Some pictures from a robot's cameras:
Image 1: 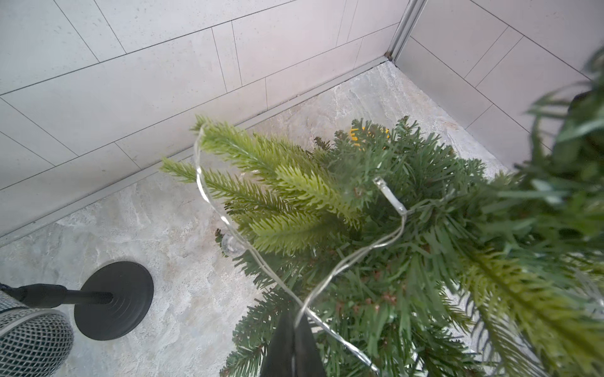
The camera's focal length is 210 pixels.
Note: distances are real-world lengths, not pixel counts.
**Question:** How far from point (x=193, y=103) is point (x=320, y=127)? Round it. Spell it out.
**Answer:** twenty-nine centimetres

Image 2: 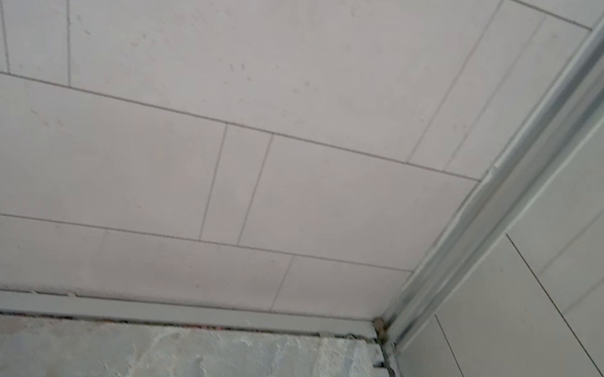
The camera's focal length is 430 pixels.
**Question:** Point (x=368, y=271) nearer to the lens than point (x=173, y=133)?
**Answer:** no

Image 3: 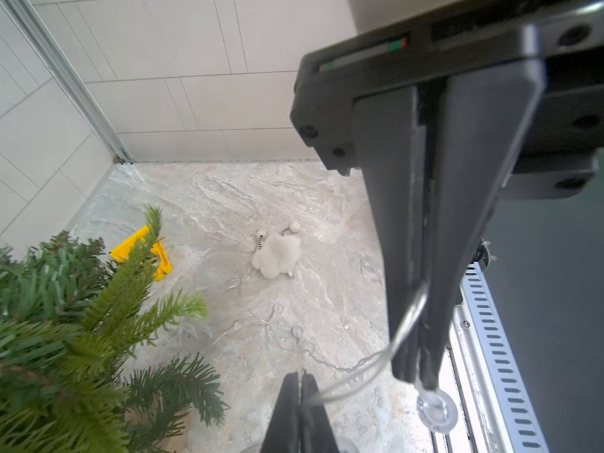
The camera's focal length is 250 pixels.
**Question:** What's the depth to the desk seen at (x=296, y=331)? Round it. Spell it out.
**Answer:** forty centimetres

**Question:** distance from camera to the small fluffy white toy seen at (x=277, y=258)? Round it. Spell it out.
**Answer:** forty-six centimetres

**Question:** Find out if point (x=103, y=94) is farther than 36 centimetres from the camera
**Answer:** yes

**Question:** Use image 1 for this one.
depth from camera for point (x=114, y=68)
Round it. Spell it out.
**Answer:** thirty-two centimetres

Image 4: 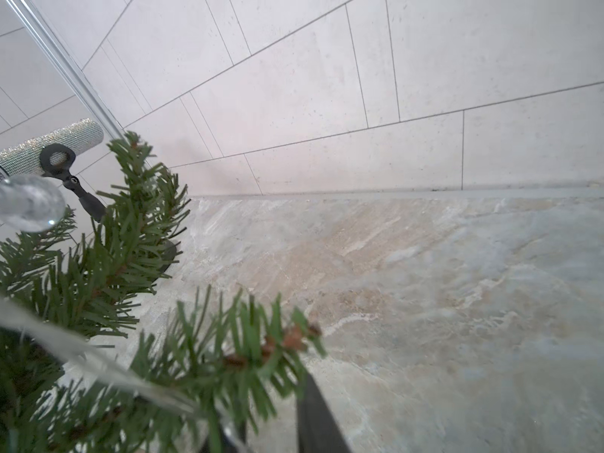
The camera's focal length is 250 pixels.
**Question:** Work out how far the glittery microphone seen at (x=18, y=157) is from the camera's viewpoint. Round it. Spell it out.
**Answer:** twenty-eight centimetres

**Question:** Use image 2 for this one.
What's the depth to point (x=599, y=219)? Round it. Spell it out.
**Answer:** thirty-four centimetres

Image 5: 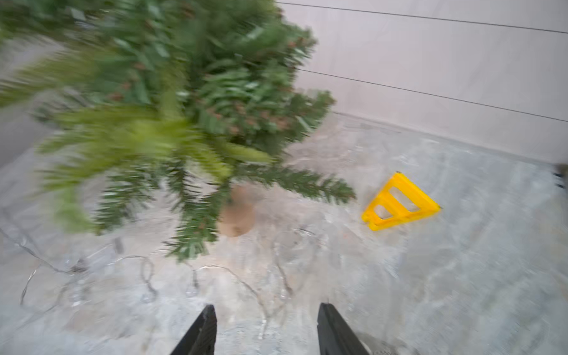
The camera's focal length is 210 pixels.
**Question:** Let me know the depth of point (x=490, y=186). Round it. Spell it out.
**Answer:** forty-four centimetres

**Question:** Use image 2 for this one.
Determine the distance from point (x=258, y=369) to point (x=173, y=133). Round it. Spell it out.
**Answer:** twenty-three centimetres

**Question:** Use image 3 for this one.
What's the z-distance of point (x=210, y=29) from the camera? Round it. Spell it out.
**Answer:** fifty-one centimetres

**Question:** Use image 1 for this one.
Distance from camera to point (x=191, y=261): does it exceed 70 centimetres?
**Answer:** no

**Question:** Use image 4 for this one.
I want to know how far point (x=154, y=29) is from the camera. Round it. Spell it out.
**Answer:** thirty-eight centimetres

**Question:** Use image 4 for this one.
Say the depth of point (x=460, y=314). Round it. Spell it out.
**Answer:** twenty-one centimetres

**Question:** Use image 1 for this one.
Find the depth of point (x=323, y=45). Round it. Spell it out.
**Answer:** fifty centimetres

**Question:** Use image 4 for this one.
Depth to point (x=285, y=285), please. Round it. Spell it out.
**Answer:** twenty-nine centimetres

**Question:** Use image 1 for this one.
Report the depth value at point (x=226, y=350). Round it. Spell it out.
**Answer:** thirty-four centimetres

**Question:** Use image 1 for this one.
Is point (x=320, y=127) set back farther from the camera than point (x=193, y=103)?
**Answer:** yes

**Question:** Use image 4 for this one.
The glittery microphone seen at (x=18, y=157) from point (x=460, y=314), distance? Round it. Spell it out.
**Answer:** fifty centimetres

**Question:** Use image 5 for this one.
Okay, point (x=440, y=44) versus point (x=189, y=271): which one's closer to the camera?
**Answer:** point (x=189, y=271)

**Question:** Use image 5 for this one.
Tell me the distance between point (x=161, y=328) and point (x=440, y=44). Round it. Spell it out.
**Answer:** sixty-six centimetres

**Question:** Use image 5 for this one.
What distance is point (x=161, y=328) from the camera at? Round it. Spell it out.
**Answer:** twenty-eight centimetres

